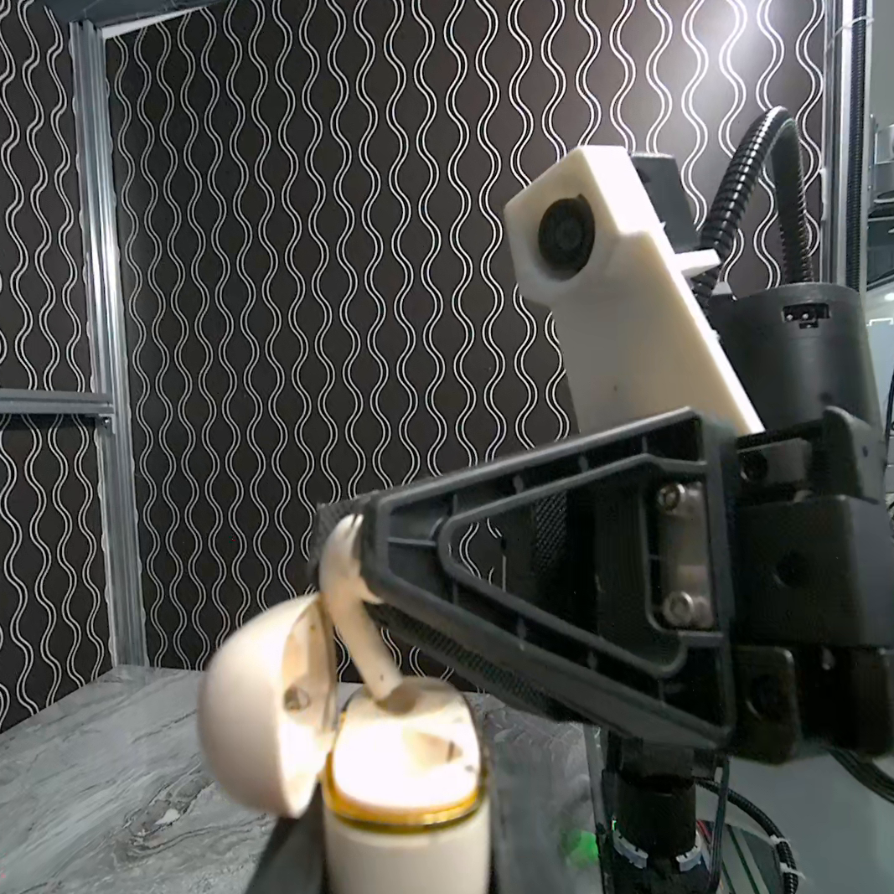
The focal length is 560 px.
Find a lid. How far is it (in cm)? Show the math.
Pixel: (265, 714)
Edges: (198, 704), (334, 706)
Size in pixels = √((334 − 198)² + (706 − 704)²) = 136 px
True size ≈ 1.9 cm
Depth = focal length × true size / size in pixels = 560 × 1.9 / 136 = 7.8 cm
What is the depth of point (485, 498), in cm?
10.7
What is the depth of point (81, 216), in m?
0.889
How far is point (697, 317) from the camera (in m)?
0.145
